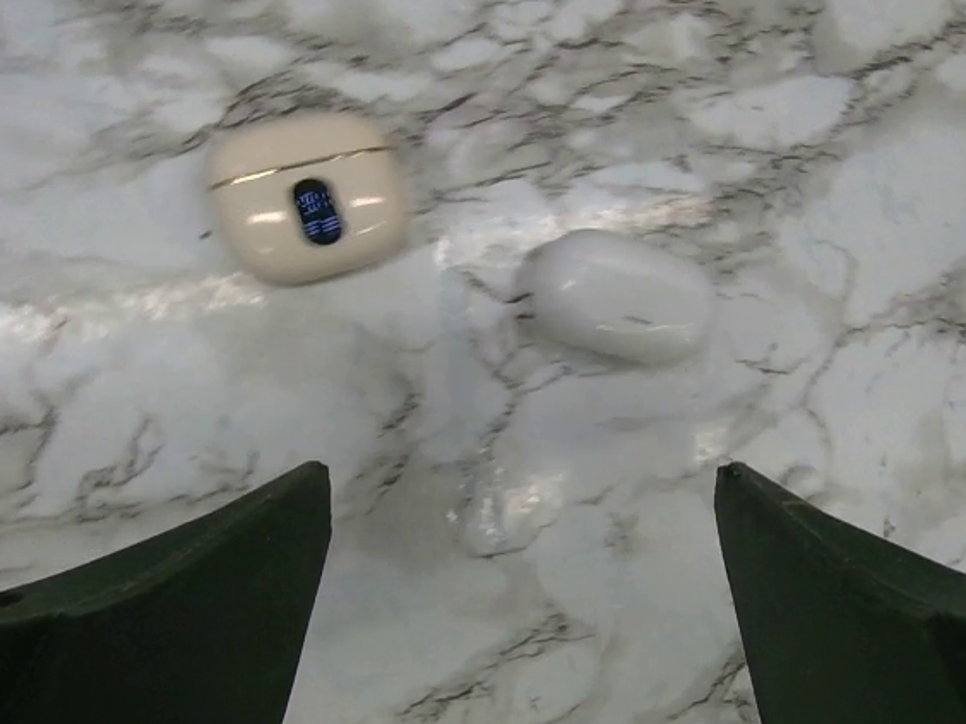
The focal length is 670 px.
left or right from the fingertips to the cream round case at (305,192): Left
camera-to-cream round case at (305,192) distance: 18.6 cm
